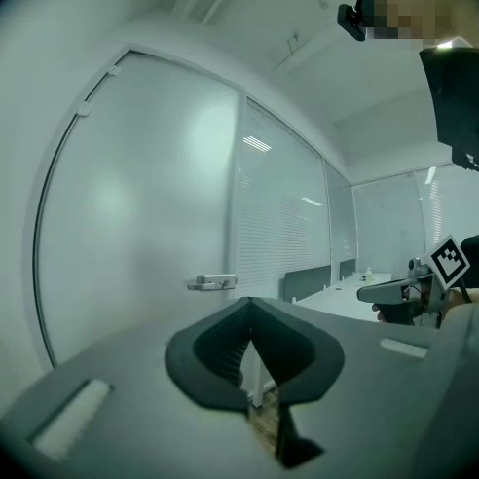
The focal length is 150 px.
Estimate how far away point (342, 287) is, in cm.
127.7
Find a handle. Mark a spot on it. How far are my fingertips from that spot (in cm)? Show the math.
Where the fingertips would meet: at (260, 292), depth ≈ 11.0 cm
Handle: at (211, 282), depth ≈ 58.7 cm
Forward = object depth - fingertip depth = 58.7 - 11.0 = 47.7 cm
Right of the fingertips ≈ -17.4 cm
Down from the fingertips ≈ 19.4 cm
Distance = √(forward² + right² + down²) = √(47.7² + (-17.4)² + 19.4²) = 54.4 cm
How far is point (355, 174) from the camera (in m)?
2.231
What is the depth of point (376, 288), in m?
0.204
